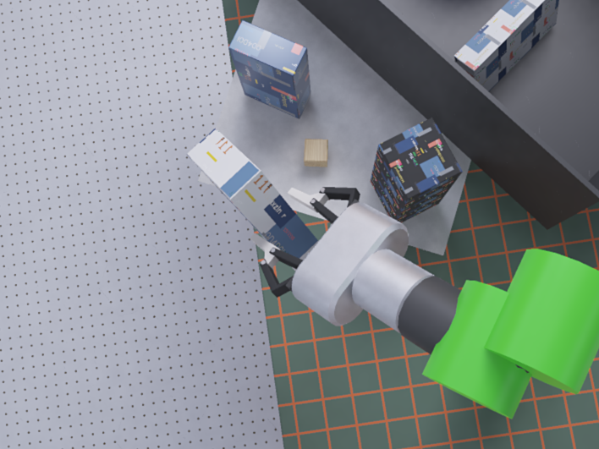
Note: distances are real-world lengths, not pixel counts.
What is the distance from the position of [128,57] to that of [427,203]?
1.320 metres

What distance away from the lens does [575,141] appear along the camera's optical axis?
1.092 meters

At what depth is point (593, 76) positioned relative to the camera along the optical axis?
43.53 inches

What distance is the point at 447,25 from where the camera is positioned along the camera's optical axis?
1.127 meters

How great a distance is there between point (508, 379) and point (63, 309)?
1.615 m

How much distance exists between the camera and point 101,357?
1.972 m

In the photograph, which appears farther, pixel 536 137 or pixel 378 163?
pixel 378 163

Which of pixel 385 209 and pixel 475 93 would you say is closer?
pixel 475 93

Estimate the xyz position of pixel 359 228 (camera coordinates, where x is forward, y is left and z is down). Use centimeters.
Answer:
(69.3, -5.4, 0.4)

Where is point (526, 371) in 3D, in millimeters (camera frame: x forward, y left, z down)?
(583, -171, 111)

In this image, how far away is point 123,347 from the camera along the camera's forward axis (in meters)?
1.974

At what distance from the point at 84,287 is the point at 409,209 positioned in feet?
4.101

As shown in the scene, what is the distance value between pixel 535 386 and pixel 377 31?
51.7 centimetres

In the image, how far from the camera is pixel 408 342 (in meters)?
1.061

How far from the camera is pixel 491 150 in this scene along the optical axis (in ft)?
3.305

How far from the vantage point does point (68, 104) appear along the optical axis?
2082 mm

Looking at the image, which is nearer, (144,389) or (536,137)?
(536,137)
